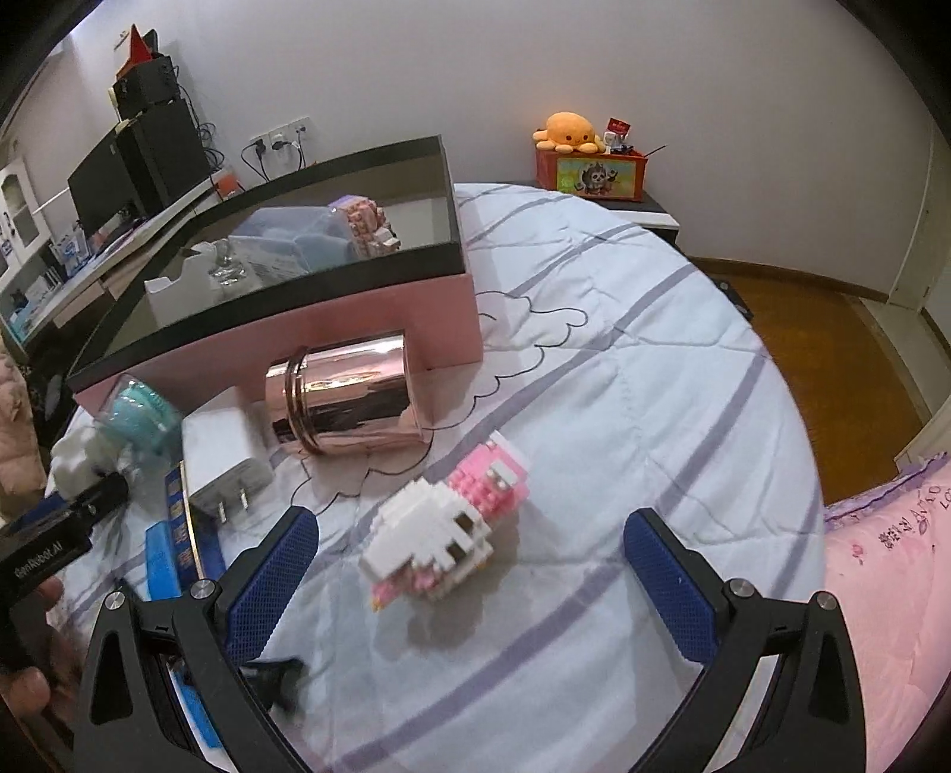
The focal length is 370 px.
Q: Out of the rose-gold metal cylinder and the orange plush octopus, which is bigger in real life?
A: the orange plush octopus
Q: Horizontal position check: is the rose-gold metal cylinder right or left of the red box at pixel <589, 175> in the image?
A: left
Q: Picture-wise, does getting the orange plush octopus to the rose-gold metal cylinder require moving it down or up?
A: down
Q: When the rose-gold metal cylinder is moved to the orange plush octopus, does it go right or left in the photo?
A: right
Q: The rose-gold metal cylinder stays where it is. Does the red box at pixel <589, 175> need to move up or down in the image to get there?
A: down
